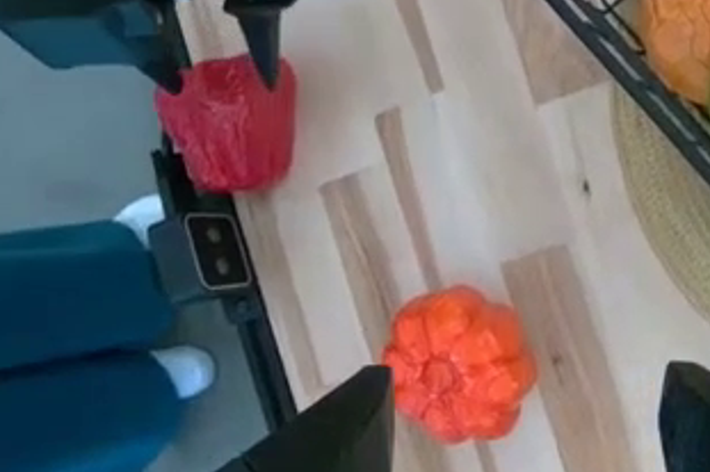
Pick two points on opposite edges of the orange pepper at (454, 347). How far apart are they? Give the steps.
True size ≈ 7.5 cm
Edges: (439, 291), (481, 441)
Apparent size = √((481 − 439)² + (441 − 291)²) = 156 px
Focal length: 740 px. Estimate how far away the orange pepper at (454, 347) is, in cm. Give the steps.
Distance = focal length × true size ÷ apparent size = 740 × 7.5 ÷ 156 = 35.6 cm
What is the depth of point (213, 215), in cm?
41.0
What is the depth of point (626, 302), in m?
0.387
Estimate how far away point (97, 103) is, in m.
1.338
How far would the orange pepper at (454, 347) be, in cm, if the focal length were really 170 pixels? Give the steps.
Distance = focal length × true size ÷ apparent size = 170 × 7.5 ÷ 156 = 8.2 cm
